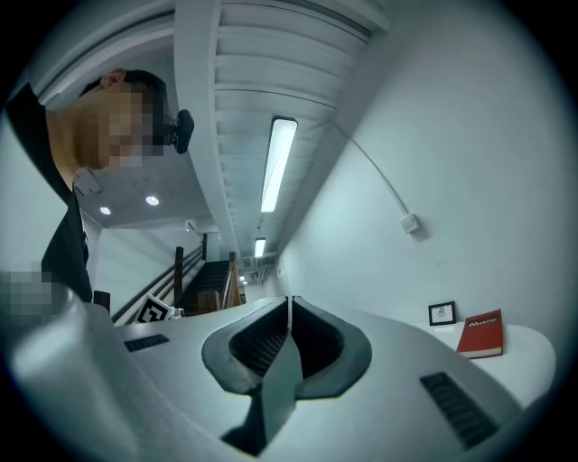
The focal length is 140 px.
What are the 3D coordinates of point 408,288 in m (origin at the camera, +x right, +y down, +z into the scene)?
(0.743, 0.356, 0.651)

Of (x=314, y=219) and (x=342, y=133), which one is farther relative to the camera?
(x=314, y=219)

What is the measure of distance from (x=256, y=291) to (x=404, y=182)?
4.97 metres

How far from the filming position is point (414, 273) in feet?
2.05

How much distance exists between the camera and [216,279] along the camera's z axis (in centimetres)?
353.4

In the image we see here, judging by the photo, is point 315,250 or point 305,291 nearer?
point 315,250

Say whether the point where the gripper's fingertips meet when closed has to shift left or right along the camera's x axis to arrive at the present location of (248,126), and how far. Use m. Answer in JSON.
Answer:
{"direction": "left", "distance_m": 0.380}

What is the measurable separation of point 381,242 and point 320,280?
3.647ft

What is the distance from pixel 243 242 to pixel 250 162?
2.28 metres

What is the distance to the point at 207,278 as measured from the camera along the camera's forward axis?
11.713 feet

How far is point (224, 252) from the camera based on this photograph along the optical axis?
437.2cm

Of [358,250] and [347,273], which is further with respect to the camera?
[347,273]

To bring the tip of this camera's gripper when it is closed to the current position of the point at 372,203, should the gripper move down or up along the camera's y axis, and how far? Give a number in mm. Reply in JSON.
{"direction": "up", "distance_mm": 256}

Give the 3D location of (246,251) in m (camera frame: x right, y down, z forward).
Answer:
(-1.270, 0.597, 3.904)

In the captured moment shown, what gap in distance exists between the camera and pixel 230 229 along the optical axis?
2292 mm

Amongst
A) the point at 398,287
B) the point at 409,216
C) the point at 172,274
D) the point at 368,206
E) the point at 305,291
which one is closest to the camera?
the point at 409,216

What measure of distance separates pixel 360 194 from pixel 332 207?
0.40 metres

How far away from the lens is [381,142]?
72.4 centimetres

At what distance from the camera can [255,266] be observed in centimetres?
431.2

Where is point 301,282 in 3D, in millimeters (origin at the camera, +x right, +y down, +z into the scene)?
(225, 971, 2457)

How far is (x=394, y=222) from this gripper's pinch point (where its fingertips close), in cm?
94.1

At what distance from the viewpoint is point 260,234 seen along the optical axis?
10.456ft

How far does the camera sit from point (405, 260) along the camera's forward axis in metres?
0.68

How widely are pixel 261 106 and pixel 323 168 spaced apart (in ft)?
2.95

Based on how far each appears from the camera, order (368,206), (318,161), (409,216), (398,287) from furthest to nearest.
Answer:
1. (318,161)
2. (368,206)
3. (398,287)
4. (409,216)

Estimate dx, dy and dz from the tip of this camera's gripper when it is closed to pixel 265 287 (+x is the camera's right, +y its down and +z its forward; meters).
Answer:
(-0.834, 1.995, 4.607)

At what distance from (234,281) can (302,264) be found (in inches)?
67.64
